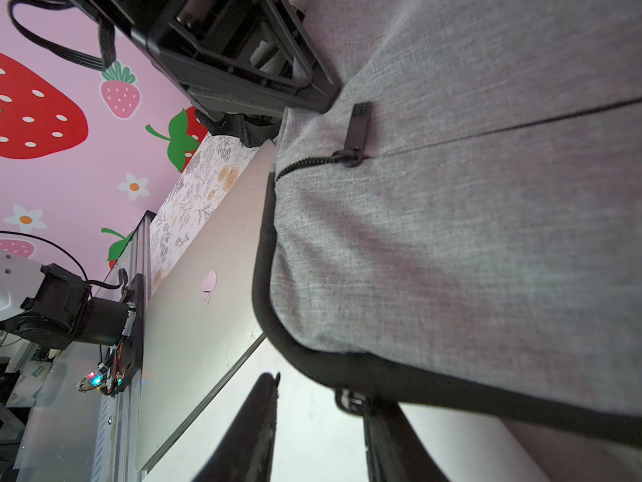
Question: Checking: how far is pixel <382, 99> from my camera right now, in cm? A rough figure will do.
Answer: 11 cm.

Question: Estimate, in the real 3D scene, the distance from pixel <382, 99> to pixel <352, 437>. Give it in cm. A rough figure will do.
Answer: 16 cm.

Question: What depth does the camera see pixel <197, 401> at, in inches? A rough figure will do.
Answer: 10 in.

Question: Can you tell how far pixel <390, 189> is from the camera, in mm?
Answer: 91 mm.

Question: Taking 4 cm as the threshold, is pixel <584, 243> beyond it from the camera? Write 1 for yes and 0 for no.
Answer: 1

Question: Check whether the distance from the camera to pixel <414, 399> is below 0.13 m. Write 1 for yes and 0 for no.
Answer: 1

